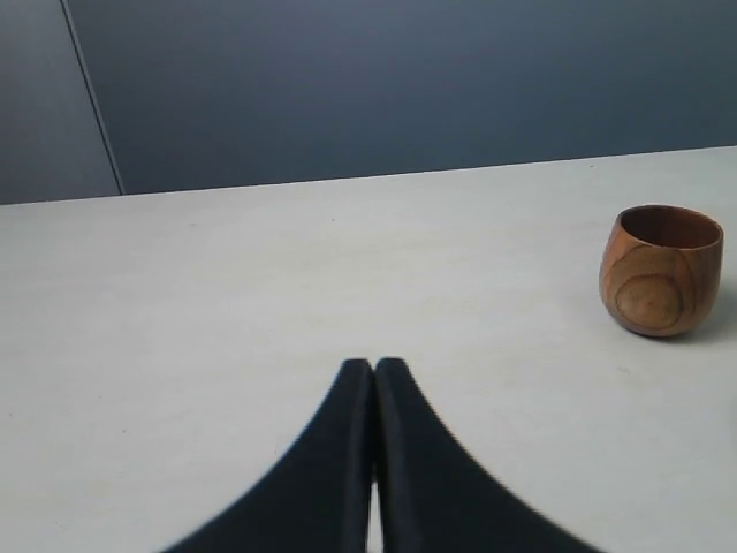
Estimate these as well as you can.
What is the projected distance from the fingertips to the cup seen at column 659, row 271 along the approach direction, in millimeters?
240 millimeters in the pointing direction.
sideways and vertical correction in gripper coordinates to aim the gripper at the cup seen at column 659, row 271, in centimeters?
Shift 18.7 centimeters right and 7.0 centimeters down.
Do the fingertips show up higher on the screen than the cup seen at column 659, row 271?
No.
